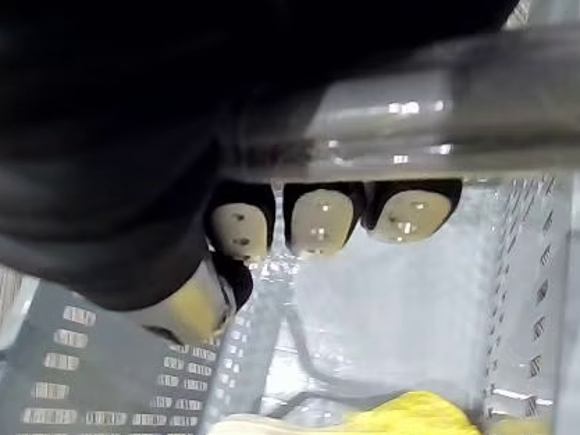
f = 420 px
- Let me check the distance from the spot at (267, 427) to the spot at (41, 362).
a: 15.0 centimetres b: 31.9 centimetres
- a
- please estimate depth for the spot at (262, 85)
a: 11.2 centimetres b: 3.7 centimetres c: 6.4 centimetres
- c
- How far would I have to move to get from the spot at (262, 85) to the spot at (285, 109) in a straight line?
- 0.5 centimetres
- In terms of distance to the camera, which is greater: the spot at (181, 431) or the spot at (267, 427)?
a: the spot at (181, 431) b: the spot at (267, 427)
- a
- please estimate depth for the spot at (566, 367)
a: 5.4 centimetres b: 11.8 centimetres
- b
